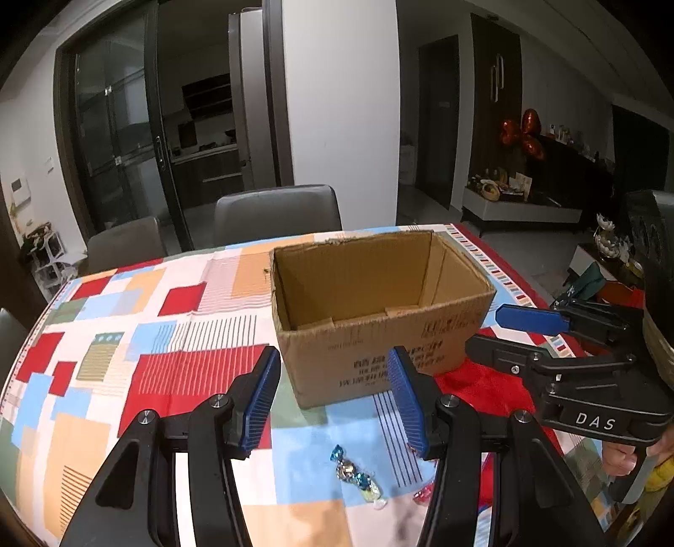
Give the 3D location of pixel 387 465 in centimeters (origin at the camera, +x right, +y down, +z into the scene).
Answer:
(6.1, 20.5, 24.0)

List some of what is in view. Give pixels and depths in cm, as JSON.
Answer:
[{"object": "desk", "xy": [127, 337], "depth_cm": 40.1}, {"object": "cardboard box", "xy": [379, 320], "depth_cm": 21.9}, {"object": "blue-wrapped candy", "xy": [356, 476], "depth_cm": 22.3}]

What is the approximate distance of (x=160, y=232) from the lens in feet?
2.163

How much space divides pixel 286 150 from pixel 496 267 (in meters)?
1.138

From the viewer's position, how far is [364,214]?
4.946ft

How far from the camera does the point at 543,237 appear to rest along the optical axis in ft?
7.300

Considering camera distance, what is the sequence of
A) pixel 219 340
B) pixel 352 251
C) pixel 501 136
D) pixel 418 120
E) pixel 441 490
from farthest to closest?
pixel 418 120 → pixel 501 136 → pixel 219 340 → pixel 352 251 → pixel 441 490

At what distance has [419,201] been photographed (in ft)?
9.560

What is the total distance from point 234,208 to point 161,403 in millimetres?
570

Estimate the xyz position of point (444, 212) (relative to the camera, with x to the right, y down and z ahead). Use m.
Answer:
(1.244, -0.836, 2.657)

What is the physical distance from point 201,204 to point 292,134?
253.7cm

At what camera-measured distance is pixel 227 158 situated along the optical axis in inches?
110.39

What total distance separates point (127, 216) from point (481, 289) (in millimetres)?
1938

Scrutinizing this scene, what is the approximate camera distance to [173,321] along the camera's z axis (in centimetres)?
43.8

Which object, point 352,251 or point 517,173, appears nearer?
point 352,251

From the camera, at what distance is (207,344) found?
0.393 metres

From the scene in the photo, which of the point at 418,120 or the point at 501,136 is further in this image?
the point at 418,120

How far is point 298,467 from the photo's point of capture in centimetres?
24.3
